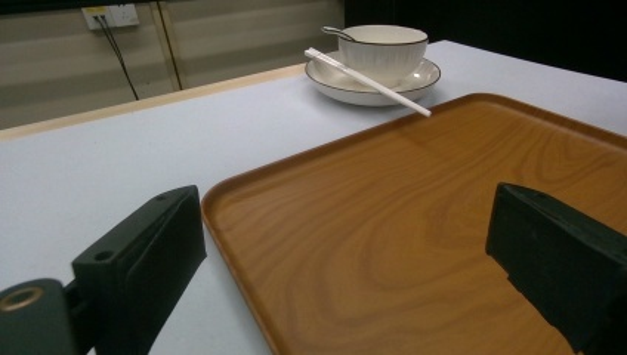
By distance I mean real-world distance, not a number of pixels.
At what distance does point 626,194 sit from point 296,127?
0.303 meters

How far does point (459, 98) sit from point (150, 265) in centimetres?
40.1

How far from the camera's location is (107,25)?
47.19 inches

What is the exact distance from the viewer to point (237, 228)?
233mm

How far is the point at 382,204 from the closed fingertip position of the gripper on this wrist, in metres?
0.146

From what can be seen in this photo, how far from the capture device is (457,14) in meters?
1.018

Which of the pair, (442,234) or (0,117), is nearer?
(442,234)

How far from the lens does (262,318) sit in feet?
0.584

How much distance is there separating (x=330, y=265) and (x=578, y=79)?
0.504 m

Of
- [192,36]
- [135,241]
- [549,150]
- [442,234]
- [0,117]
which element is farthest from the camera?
[192,36]

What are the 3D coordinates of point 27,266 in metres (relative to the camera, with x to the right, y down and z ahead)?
(-0.193, 0.060, 0.214)

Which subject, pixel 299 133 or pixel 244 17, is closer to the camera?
pixel 299 133

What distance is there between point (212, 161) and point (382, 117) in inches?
7.97

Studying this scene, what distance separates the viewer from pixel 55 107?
1237mm

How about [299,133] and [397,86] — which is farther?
[397,86]

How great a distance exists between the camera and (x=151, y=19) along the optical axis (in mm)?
1301

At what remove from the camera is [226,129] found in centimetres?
36.6

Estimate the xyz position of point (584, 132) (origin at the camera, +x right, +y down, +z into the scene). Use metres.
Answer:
(0.283, -0.047, 0.332)

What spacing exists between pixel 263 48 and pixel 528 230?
1716 mm

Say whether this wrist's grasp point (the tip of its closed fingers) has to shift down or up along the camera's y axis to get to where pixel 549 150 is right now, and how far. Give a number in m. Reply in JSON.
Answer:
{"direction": "up", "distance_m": 0.034}

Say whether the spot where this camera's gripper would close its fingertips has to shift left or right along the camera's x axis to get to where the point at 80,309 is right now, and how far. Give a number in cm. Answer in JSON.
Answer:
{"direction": "left", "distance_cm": 5.1}

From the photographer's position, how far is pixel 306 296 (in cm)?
19.0

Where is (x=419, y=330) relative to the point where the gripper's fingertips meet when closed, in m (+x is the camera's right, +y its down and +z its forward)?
(0.048, 0.076, 0.060)

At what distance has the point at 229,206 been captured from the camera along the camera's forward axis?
0.829 feet

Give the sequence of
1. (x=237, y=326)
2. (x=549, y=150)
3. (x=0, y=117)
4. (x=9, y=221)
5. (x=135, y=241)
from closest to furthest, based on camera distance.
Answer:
(x=135, y=241), (x=237, y=326), (x=9, y=221), (x=549, y=150), (x=0, y=117)

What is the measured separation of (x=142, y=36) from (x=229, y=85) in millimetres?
1045

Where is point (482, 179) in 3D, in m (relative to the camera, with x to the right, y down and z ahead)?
(0.146, 0.002, 0.276)
